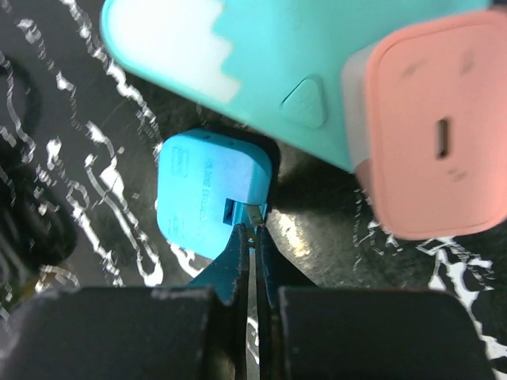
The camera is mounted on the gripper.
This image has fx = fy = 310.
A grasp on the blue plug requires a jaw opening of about 5.7 centimeters.
